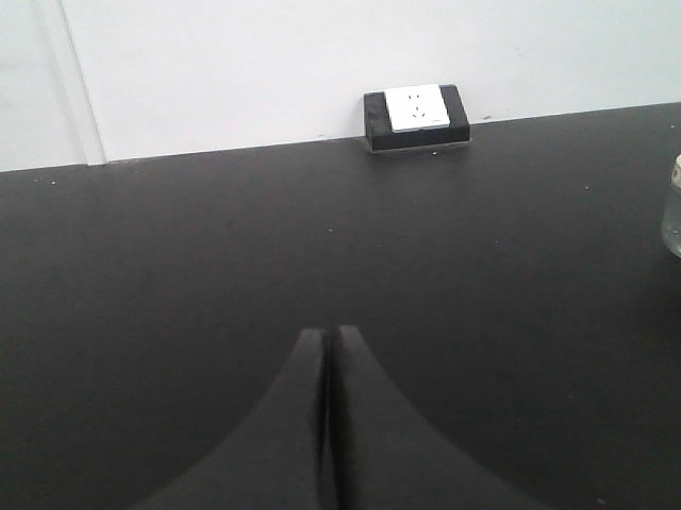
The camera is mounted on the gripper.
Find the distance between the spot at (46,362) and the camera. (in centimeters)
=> 38.4 cm
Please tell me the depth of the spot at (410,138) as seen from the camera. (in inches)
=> 30.8 in
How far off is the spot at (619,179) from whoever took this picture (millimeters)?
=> 608 mm
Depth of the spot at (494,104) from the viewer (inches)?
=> 33.9 in
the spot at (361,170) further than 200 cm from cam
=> Nope
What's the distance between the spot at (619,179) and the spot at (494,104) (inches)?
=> 11.8 in
